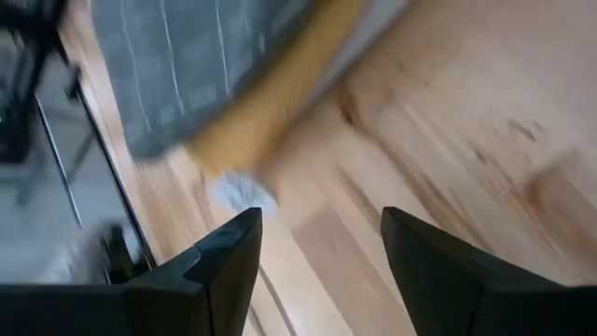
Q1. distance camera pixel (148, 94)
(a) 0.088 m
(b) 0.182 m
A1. b

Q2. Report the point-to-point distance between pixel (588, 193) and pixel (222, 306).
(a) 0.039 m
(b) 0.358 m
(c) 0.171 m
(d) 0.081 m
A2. c

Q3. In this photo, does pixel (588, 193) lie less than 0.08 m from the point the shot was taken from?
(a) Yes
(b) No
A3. b

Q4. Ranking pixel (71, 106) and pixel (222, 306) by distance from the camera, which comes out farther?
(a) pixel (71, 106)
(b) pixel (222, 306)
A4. a

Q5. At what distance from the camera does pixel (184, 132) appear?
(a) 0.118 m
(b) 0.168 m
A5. b

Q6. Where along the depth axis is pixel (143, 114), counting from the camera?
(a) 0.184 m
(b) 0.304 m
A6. a

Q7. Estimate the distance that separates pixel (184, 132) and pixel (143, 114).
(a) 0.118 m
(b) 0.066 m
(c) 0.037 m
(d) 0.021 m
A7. c

